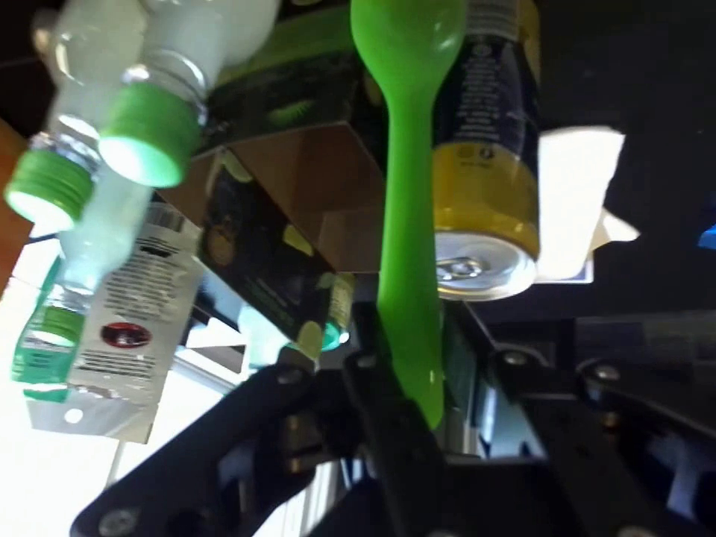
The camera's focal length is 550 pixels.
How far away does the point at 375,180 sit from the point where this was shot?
228 mm
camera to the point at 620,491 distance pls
81 mm
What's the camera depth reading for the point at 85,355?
391 mm
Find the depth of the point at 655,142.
343 mm
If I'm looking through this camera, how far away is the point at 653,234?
425 mm
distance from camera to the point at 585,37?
286 mm
